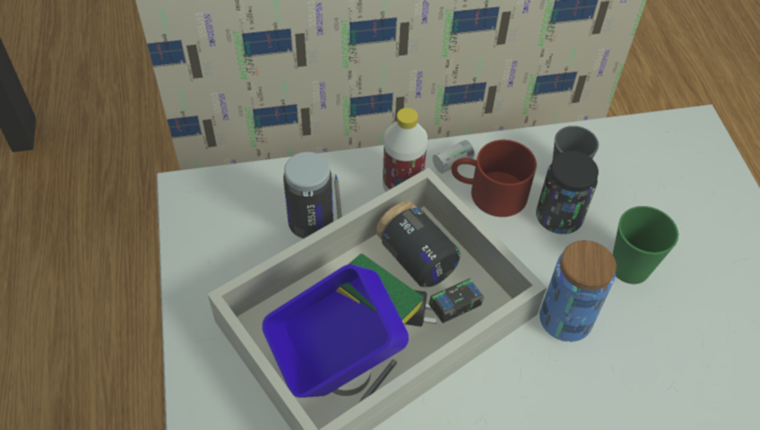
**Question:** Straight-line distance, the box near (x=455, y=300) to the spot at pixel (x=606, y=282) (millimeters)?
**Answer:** 205 millimetres

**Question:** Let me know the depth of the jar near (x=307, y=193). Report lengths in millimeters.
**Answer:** 1188 millimetres

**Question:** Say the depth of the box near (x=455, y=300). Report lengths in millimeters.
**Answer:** 1156 millimetres

